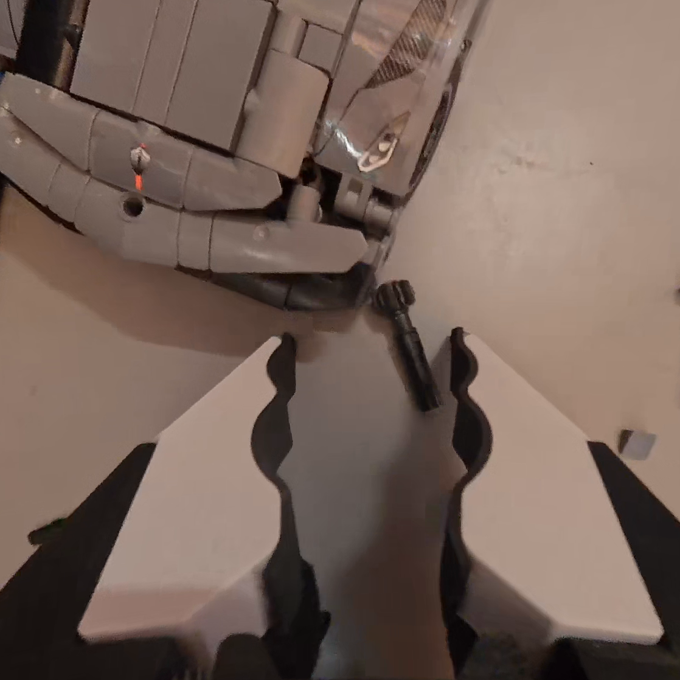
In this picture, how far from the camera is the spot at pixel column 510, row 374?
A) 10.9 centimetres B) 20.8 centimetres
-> A) 10.9 centimetres
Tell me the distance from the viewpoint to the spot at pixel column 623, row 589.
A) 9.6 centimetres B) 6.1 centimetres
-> B) 6.1 centimetres
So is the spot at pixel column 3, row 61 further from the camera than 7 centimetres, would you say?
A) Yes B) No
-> A) Yes
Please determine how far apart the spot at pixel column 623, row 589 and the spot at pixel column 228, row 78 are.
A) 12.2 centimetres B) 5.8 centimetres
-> A) 12.2 centimetres
